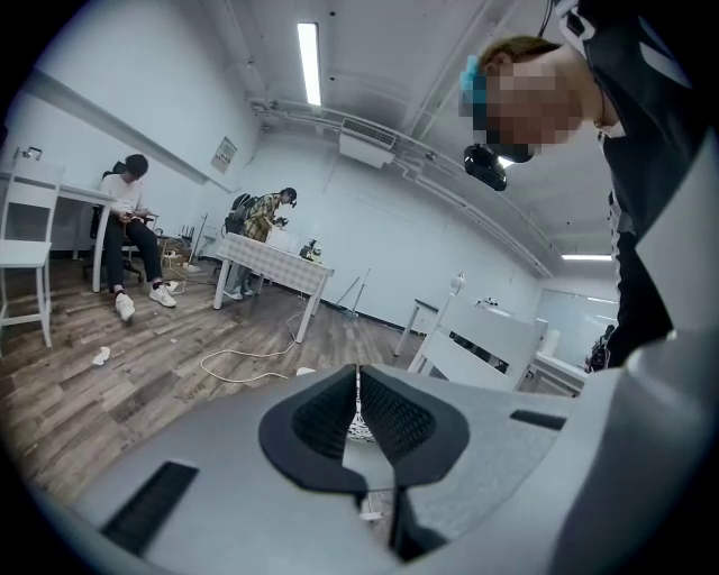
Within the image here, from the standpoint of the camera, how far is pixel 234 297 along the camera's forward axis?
1785 mm

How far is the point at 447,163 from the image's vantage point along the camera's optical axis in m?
2.599

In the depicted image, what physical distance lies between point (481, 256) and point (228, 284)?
4.838 m

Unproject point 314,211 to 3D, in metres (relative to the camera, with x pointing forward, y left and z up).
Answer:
(3.020, 0.785, 1.342)

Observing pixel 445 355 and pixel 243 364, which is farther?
pixel 243 364

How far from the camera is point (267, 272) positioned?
137.4 centimetres

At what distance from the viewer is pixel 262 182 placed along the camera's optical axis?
2829mm

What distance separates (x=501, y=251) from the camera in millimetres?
3467

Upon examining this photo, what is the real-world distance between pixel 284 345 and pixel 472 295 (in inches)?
155.54

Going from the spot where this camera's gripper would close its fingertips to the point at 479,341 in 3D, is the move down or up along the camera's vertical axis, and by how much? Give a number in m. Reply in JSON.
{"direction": "down", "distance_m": 0.106}

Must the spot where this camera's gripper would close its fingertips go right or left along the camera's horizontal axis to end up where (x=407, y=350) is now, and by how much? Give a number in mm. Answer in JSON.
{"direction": "right", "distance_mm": 740}

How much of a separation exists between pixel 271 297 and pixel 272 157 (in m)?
2.822

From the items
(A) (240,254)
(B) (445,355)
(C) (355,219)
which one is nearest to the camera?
(B) (445,355)

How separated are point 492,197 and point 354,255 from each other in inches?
139.62

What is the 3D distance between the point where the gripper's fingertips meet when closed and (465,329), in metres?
0.465

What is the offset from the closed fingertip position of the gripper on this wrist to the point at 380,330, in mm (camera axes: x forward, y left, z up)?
(2726, -420, -784)

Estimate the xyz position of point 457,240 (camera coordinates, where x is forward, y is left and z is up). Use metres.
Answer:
(3.336, -2.251, 0.915)

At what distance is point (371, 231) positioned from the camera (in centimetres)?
316.6

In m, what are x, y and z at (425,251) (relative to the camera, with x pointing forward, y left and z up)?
(3.294, -1.431, 0.645)

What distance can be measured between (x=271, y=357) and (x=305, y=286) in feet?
2.063

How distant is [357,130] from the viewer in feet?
6.988

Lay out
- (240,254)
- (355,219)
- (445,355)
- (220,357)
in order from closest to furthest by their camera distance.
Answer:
1. (445,355)
2. (220,357)
3. (240,254)
4. (355,219)

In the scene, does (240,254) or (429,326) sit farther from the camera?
(429,326)

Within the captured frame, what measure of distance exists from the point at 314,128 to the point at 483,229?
438.7 centimetres

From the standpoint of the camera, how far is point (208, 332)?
3.335ft

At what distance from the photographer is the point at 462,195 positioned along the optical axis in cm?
305.9
